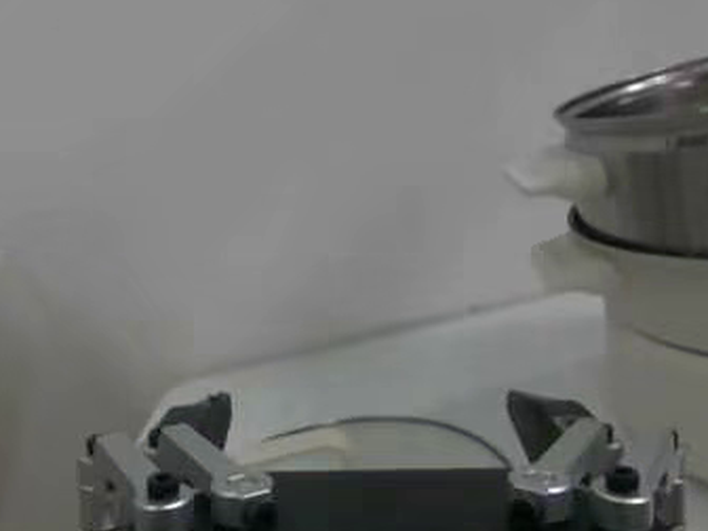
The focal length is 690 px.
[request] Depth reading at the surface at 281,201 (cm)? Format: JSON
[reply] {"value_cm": 73.1}
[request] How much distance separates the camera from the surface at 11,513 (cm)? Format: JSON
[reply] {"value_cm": 82.7}
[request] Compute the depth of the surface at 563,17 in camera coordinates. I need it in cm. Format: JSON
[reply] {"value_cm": 67.9}
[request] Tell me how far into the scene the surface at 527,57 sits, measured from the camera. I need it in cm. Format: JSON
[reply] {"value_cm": 69.0}
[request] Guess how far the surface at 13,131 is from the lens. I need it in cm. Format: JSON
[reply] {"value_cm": 71.3}
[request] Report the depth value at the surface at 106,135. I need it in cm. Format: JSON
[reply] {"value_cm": 71.4}
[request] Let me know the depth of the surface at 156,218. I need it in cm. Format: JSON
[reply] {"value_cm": 73.6}
